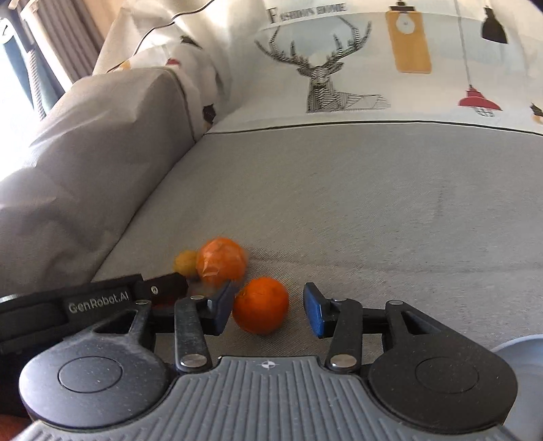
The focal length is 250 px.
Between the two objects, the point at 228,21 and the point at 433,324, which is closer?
the point at 433,324

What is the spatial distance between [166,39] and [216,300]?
48.6 centimetres

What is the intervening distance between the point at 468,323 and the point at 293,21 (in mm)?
450

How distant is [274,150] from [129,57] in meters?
0.412

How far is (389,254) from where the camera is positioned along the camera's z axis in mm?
174

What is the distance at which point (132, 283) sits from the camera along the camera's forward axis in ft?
0.455

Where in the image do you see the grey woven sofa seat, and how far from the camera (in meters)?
(373, 204), 0.207 meters

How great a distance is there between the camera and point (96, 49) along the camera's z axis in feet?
1.801

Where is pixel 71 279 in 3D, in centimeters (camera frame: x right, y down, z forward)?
(-18.7, 5.0, 18.7)

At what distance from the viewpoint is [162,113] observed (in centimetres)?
26.9

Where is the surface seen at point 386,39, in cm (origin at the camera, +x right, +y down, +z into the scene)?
(18.4, -29.1, 28.1)

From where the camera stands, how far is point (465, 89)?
26.0cm

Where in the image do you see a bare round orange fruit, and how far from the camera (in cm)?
(261, 304), 12.6 cm

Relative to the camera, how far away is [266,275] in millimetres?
194

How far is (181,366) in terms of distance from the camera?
0.056 meters

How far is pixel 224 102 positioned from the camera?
41.6cm

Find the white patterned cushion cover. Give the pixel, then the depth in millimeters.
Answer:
(373,68), 315 millimeters

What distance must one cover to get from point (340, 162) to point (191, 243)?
0.171 meters

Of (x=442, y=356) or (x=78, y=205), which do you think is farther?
(x=78, y=205)

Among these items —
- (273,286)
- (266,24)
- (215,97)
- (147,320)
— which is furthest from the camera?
(215,97)
